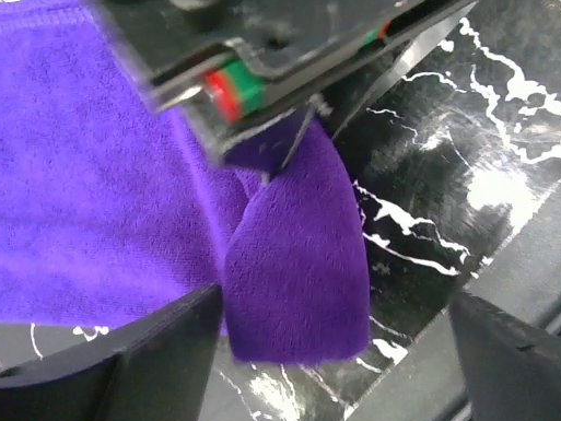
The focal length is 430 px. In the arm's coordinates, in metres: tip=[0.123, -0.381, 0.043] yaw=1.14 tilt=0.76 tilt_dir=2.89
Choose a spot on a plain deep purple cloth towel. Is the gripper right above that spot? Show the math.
Plain deep purple cloth towel: at (115, 221)
Going straight down, the gripper lands at: (336, 301)
Gap right in the image ≈ -0.103 m
Gap up in the image ≈ 0.025 m
Image right, in the arm's axes = (cos(yaw), sin(yaw)) = (cos(1.14), sin(1.14)) = (0.418, 0.909)
Image up, in the arm's axes = (-sin(yaw), cos(yaw)) = (-0.909, 0.418)
Move = gap right × image right + gap up × image up = -0.103 × (0.418, 0.909) + 0.025 × (-0.909, 0.418) = (-0.066, -0.083) m
Goal = tip + move = (0.123, -0.381) + (-0.066, -0.083) = (0.057, -0.464) m
Length of the move = √((-0.066)² + (-0.083)²) = 0.106 m
Lined up (within 0.02 m)? 0.106 ≥ 0.02, so no
